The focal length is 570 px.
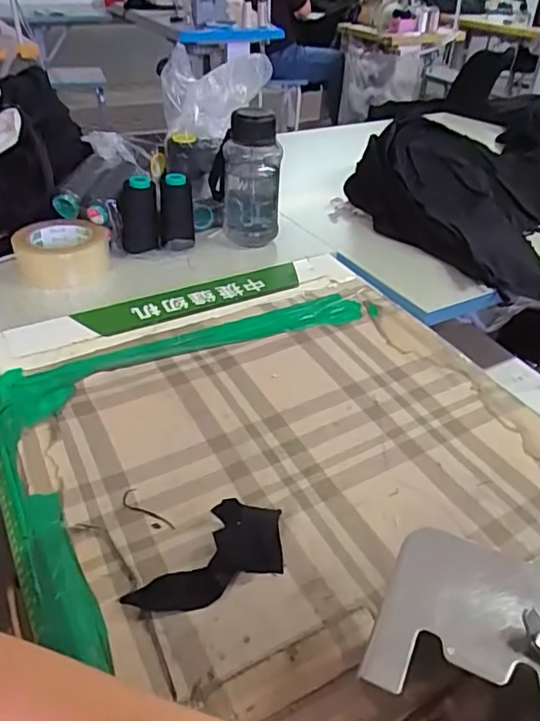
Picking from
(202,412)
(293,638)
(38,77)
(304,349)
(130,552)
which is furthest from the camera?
(38,77)

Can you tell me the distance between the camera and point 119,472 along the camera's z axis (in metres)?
0.516

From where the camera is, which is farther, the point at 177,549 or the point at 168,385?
the point at 168,385

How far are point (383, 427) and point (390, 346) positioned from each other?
5.50 inches

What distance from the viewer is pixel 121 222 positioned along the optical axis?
0.827 m

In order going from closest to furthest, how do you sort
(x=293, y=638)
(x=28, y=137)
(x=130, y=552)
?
(x=293, y=638) < (x=130, y=552) < (x=28, y=137)

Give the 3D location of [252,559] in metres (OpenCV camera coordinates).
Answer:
(-0.013, 0.152, 0.439)

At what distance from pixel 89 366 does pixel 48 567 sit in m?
0.240

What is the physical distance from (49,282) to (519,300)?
121.9 centimetres

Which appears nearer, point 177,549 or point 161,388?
point 177,549

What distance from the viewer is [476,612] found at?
12.71 inches

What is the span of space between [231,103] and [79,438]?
75.0cm

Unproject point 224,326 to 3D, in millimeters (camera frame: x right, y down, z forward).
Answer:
(-57, -42, 712)

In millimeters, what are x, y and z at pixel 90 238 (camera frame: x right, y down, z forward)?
(-254, -172, 811)

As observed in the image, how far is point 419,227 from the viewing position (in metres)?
0.918

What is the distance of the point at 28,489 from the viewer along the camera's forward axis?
498mm

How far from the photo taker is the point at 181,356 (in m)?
0.653

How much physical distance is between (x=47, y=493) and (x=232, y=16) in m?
2.261

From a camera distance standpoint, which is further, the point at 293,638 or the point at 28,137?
the point at 28,137

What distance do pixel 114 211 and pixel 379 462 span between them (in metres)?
0.523

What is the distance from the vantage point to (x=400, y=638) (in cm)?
30.8

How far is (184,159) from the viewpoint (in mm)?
952

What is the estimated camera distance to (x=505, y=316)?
1.524 meters
